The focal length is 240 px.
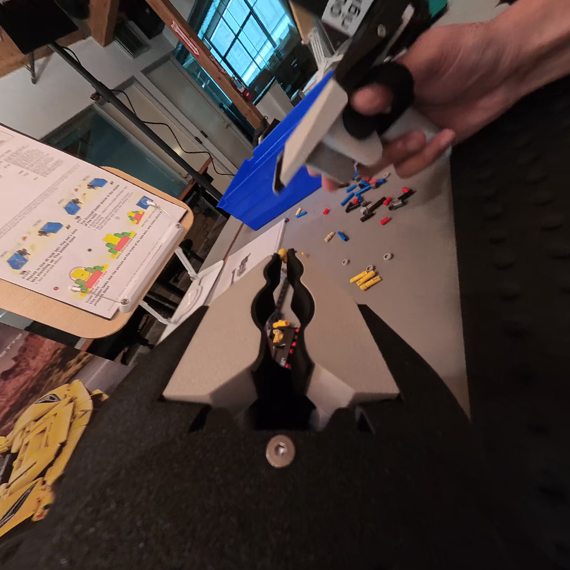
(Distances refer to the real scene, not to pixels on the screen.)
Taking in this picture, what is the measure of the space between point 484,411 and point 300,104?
599mm

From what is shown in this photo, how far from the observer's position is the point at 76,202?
0.48m

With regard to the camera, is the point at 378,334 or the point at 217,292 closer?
the point at 378,334

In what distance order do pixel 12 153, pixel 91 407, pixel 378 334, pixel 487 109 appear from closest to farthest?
pixel 378 334 → pixel 487 109 → pixel 91 407 → pixel 12 153

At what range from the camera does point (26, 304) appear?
0.39 meters

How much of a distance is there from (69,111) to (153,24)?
8.163 feet

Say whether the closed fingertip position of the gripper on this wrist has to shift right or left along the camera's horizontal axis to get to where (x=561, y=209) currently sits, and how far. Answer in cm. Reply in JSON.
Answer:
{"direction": "right", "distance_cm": 16.0}

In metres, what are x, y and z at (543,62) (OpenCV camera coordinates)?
(0.182, -0.157, 0.169)

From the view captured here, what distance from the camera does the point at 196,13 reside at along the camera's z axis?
173.01 inches

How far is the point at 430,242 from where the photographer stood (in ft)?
0.70

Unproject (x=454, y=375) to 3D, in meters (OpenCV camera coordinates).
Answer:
(0.105, 0.056, 0.148)

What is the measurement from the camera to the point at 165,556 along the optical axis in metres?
0.04

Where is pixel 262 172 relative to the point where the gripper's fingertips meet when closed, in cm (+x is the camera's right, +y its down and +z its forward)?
(-4.1, -19.1, 28.5)

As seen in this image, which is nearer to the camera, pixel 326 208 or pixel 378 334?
pixel 378 334

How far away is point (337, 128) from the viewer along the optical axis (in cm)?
15.9

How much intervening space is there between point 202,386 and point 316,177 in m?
0.43

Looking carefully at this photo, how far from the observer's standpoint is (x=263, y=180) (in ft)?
1.48

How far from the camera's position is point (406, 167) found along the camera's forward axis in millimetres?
208

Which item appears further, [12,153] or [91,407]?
[12,153]

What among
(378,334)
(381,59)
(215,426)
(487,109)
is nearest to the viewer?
(215,426)

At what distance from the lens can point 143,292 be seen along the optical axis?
465 millimetres

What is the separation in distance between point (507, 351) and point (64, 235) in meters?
0.63

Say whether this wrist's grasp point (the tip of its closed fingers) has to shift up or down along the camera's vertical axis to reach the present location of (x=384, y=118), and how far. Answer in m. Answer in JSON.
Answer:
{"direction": "up", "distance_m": 0.099}

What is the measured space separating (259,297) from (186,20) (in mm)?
6543

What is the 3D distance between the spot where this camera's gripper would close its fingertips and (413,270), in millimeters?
127

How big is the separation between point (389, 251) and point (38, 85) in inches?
202.31

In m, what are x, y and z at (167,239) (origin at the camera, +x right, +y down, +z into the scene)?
(-0.243, -0.094, 0.495)
